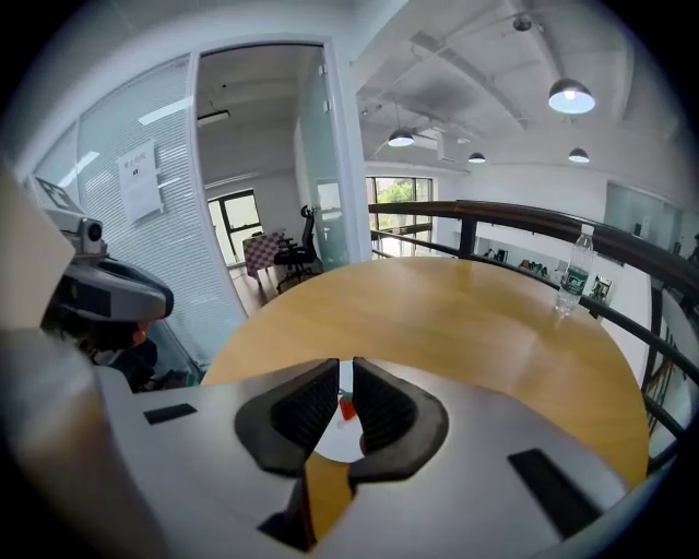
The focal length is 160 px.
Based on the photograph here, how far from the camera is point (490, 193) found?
156.22 inches

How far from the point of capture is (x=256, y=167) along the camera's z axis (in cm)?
299.8

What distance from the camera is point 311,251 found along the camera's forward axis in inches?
90.30

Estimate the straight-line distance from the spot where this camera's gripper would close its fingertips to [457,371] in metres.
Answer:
0.243

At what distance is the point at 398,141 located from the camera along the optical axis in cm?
269.8

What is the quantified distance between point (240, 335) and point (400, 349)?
1.283ft

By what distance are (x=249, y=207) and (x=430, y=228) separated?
609.1cm

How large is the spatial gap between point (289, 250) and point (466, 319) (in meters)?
2.411

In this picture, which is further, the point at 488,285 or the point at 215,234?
the point at 215,234

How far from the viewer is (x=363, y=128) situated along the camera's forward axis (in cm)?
332.3

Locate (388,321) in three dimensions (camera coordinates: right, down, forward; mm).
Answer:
(91, 103, 367)

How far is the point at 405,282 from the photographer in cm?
52.3

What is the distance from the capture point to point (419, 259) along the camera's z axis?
2.266ft

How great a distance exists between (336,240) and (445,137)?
13.040 ft

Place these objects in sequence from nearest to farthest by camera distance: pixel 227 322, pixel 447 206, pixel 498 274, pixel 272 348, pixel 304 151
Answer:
pixel 272 348 → pixel 498 274 → pixel 447 206 → pixel 227 322 → pixel 304 151

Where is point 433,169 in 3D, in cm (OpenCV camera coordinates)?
(284.4, -360.8, 463.8)

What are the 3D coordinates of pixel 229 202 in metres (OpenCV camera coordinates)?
(-2.940, -1.848, 3.387)

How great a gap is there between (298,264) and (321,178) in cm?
137.8

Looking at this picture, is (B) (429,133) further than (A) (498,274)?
Yes

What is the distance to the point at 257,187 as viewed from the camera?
330.2 cm

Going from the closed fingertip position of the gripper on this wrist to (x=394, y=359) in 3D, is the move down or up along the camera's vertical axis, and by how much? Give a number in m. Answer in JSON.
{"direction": "down", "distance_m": 0.094}

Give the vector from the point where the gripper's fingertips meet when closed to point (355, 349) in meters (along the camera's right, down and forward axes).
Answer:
(0.021, 0.089, 0.199)

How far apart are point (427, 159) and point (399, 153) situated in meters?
1.143

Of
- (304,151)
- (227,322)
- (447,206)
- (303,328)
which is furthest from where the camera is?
(304,151)

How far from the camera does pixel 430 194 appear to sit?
553.4cm

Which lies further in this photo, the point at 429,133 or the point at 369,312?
the point at 429,133

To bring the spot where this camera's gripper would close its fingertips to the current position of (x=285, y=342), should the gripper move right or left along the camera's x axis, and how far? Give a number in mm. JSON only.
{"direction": "left", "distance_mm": 134}
